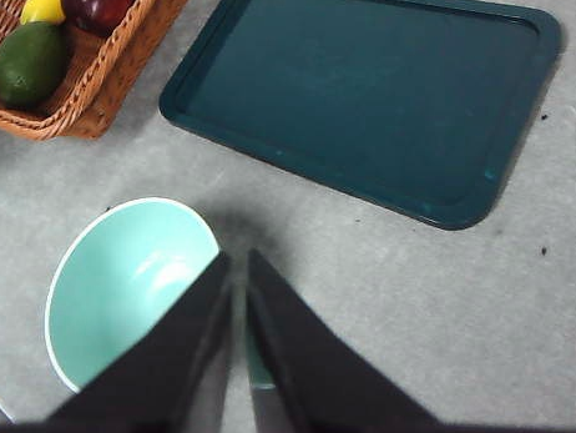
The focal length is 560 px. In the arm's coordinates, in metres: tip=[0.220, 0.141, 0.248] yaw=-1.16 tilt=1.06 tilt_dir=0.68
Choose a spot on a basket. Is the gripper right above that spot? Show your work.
Basket: at (105, 68)
Where the gripper would land: (422, 429)
Offset right in the image ≈ -0.182 m
Offset up in the image ≈ 0.251 m
Image right, in the arm's axes = (cos(yaw), sin(yaw)) = (cos(-1.16), sin(-1.16)) = (0.399, -0.917)
Image up, in the arm's axes = (-sin(yaw), cos(yaw)) = (0.917, 0.399)
Move = offset right · image right + offset up · image up = -0.182 · (0.399, -0.917) + 0.251 · (0.917, 0.399) = (0.158, 0.267) m
Target = tip + move = (0.220, 0.141) + (0.158, 0.267) = (0.378, 0.408) m
Distance to move = √(0.158² + 0.267²) = 0.310 m
Lined up (within 0.02 m)? 0.310 ≥ 0.02, so no
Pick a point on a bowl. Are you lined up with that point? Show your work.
Bowl: at (132, 261)
Where the gripper would land: (422, 429)
Offset right in the image ≈ -0.170 m
Offset up in the image ≈ 0.109 m
Image right, in the arm's axes = (cos(yaw), sin(yaw)) = (cos(-1.16), sin(-1.16)) = (0.399, -0.917)
Image up, in the arm's axes = (-sin(yaw), cos(yaw)) = (0.917, 0.399)
Move = offset right · image right + offset up · image up = -0.170 · (0.399, -0.917) + 0.109 · (0.917, 0.399) = (0.032, 0.199) m
Target = tip + move = (0.220, 0.141) + (0.032, 0.199) = (0.252, 0.340) m
Distance to move = √(0.032² + 0.199²) = 0.202 m
Lined up (within 0.02 m)? 0.202 ≥ 0.02, so no
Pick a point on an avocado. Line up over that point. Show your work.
Avocado: at (30, 61)
Where the gripper would land: (422, 429)
Offset right in the image ≈ -0.265 m
Offset up in the image ≈ 0.290 m
Image right, in the arm's axes = (cos(yaw), sin(yaw)) = (cos(-1.16), sin(-1.16)) = (0.399, -0.917)
Image up, in the arm's axes = (-sin(yaw), cos(yaw)) = (0.917, 0.399)
Move = offset right · image right + offset up · image up = -0.265 · (0.399, -0.917) + 0.290 · (0.917, 0.399) = (0.160, 0.359) m
Target = tip + move = (0.220, 0.141) + (0.160, 0.359) = (0.380, 0.500) m
Distance to move = √(0.160² + 0.359²) = 0.393 m
Lined up before the move (within 0.02 m)? 0.393 ≥ 0.02, so no
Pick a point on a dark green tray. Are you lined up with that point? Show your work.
Dark green tray: at (393, 97)
Where the gripper would land: (422, 429)
Offset right in the image ≈ 0.021 m (measured parallel to the ground, though from here the point appears left of the landing spot)
Offset up in the image ≈ 0.200 m
Image right, in the arm's axes = (cos(yaw), sin(yaw)) = (cos(-1.16), sin(-1.16)) = (0.399, -0.917)
Image up, in the arm's axes = (-sin(yaw), cos(yaw)) = (0.917, 0.399)
Move = offset right · image right + offset up · image up = 0.021 · (0.399, -0.917) + 0.200 · (0.917, 0.399) = (0.192, 0.061) m
Target = tip + move = (0.220, 0.141) + (0.192, 0.061) = (0.412, 0.202) m
Distance to move = √(0.192² + 0.061²) = 0.201 m
Lined up (within 0.02 m)? 0.201 ≥ 0.02, so no
